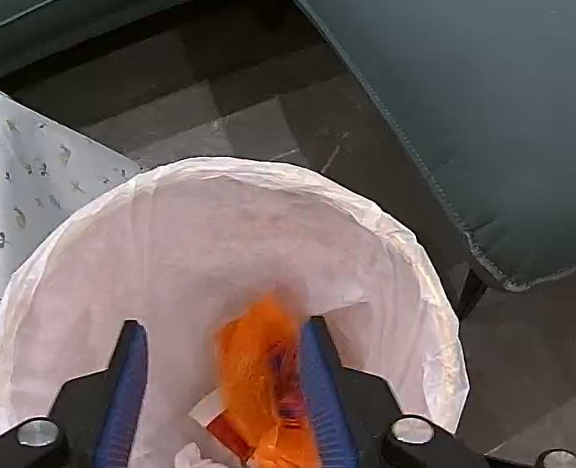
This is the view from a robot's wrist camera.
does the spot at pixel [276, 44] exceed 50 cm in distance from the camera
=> yes
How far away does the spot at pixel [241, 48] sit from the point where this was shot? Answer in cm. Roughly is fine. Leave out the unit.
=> 107
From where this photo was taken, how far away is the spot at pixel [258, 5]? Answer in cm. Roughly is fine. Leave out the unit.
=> 114
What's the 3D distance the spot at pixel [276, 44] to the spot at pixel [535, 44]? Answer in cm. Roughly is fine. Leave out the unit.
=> 71
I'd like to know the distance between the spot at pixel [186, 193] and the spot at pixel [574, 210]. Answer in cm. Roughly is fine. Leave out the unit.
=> 33
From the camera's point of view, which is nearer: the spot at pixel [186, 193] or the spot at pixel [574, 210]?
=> spot at pixel [186, 193]
